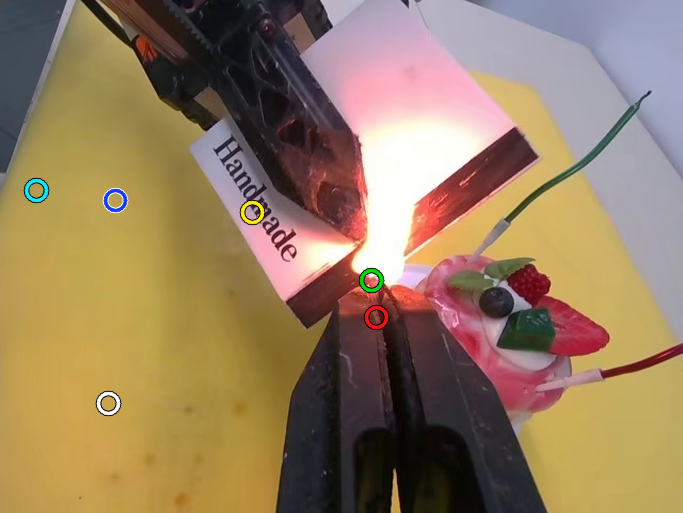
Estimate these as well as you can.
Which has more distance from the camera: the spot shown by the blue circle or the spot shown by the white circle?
The spot shown by the blue circle.
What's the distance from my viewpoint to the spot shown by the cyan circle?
About 21.4 centimeters.
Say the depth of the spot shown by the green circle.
About 11.4 centimeters.
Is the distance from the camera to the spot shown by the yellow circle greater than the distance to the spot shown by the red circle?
Yes.
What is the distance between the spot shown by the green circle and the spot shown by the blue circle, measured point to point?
About 17.9 centimeters.
